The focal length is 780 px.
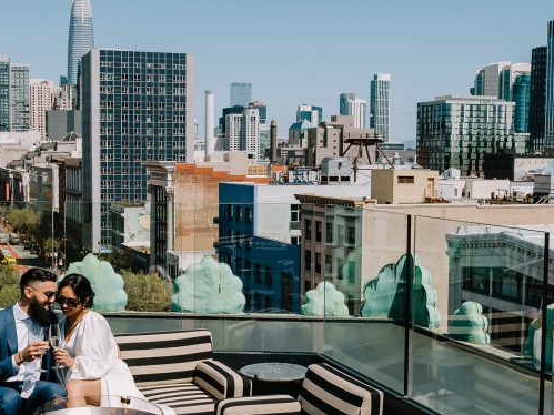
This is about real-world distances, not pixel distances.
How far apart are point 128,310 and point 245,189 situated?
12.1 feet

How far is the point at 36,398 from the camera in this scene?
4.83 m

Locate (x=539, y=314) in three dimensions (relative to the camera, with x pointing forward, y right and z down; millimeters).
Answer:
(4497, 1489, 611)

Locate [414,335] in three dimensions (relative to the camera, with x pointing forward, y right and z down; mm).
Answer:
(5661, 990, 925)

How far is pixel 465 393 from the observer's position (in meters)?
5.11

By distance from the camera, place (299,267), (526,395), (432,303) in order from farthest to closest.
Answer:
(299,267) → (432,303) → (526,395)

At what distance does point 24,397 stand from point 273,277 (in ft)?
10.1

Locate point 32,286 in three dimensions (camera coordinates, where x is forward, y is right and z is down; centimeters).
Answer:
(494, -156, 51)

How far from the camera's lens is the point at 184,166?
45861 mm

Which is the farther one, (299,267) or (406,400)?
(299,267)

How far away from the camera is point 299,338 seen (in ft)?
23.2

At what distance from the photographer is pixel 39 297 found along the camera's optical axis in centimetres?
494

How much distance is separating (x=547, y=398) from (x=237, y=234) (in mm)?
3881

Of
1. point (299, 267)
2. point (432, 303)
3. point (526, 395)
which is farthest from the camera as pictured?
point (299, 267)

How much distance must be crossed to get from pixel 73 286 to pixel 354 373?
254 centimetres

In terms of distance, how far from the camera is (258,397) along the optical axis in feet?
16.1

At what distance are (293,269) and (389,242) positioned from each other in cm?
166

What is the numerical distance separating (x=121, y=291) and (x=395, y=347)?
2996 millimetres

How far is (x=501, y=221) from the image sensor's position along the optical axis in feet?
155

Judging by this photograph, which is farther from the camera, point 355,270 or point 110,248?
point 110,248

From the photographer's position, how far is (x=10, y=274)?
770 centimetres

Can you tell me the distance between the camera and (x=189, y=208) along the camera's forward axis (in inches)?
317

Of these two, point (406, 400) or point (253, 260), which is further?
point (253, 260)
